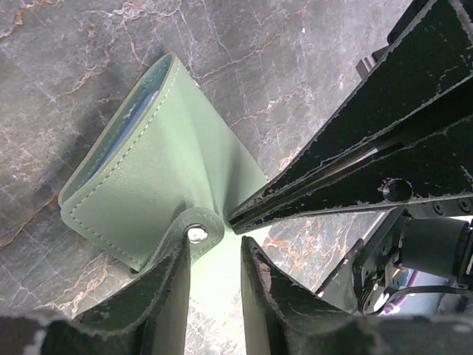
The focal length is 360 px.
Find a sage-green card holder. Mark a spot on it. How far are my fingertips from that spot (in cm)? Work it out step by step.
Where the fingertips would meet: pixel (213, 245), depth ≈ 14.9 cm
Sage-green card holder: pixel (167, 174), depth ≈ 13.8 cm
Forward = object depth - fingertip depth = 13.8 - 14.9 = -1.1 cm
Right of the fingertips ≈ -1.8 cm
Down from the fingertips ≈ -2.9 cm
Distance = √(forward² + right² + down²) = √((-1.1)² + (-1.8)² + (-2.9)²) = 3.6 cm
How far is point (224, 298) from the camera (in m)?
0.210
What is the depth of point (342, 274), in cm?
32.3
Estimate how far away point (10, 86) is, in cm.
11.5
